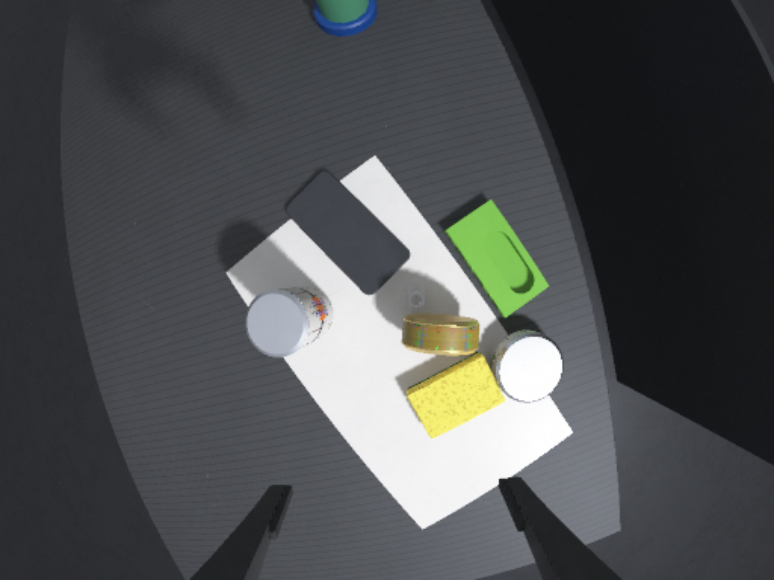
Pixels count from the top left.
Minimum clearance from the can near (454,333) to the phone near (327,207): 0.050 m
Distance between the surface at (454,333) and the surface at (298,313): 0.153 m
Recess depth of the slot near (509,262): 0.011 m
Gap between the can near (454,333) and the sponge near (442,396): 0.015 m
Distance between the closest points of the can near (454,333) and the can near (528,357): 0.031 m
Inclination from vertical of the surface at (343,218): 90 deg
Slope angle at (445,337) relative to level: 3 deg
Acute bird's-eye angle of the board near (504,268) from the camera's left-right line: 55 deg
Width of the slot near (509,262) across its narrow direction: 0.034 m
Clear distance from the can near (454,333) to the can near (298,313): 0.085 m
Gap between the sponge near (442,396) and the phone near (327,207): 0.122 m
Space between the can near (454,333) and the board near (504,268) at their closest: 0.035 m
